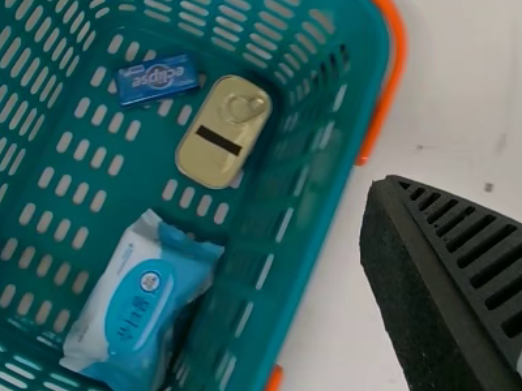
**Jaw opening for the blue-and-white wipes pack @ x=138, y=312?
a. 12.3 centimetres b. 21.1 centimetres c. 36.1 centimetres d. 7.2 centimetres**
d

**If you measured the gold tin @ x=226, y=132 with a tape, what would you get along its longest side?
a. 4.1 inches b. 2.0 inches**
a

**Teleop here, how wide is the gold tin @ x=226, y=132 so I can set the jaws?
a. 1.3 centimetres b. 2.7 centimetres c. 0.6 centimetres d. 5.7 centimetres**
d

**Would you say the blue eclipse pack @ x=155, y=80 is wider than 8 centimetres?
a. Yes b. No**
b

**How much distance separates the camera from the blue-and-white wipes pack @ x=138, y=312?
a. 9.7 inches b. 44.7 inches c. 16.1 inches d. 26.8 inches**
c

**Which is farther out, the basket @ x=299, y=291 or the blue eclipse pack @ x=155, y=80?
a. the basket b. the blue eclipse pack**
b

